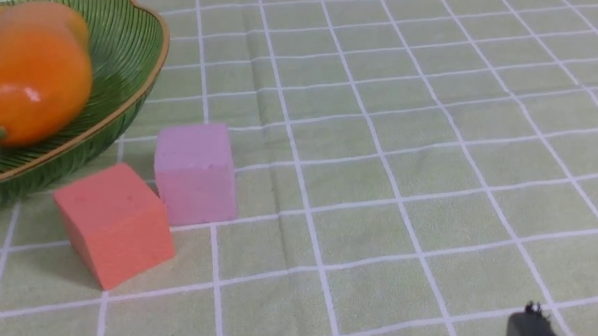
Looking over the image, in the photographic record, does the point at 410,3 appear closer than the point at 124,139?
No

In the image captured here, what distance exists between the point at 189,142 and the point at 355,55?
173 millimetres

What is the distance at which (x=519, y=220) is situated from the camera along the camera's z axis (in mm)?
303

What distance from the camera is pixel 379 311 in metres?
0.262

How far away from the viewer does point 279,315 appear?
26.3 cm

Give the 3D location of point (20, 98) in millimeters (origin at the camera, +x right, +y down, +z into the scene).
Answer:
(-139, -34, 325)

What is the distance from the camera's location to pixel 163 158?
0.293 meters

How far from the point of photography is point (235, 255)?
29.1cm

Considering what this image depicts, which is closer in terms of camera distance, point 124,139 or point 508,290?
point 508,290

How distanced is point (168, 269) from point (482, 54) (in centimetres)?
26.6

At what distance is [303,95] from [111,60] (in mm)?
126

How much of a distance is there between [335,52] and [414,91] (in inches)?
2.76

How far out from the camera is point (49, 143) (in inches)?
13.87

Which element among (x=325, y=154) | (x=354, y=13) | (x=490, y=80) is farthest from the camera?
(x=354, y=13)

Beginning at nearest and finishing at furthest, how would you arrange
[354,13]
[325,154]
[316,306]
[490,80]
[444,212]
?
[316,306], [444,212], [325,154], [490,80], [354,13]

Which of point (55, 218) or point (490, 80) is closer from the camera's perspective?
point (55, 218)

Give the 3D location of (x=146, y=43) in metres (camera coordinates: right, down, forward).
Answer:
(-0.092, -0.074, 0.388)

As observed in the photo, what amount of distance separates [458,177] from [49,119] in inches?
8.52

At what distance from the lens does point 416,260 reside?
0.285m

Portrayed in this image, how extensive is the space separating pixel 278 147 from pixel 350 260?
95 millimetres

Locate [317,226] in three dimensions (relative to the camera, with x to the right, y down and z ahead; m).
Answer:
(0.009, 0.029, 0.305)

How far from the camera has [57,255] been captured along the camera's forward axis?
296mm

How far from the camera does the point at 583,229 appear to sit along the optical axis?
0.297 m
